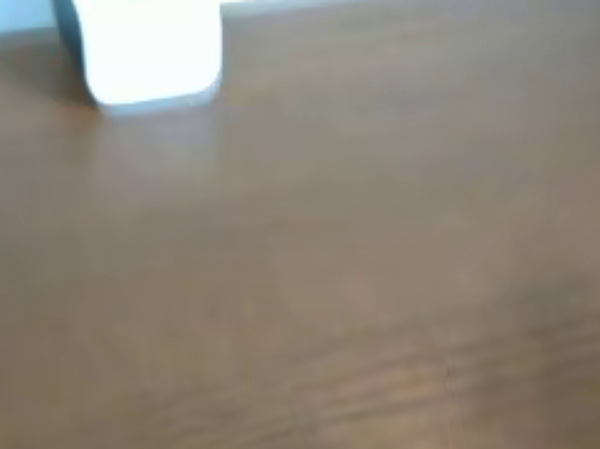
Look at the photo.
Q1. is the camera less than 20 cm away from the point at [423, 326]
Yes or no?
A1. No

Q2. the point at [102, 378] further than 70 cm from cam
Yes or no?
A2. No

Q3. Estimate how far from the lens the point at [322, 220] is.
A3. About 44.0 cm

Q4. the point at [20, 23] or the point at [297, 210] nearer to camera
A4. The point at [297, 210]

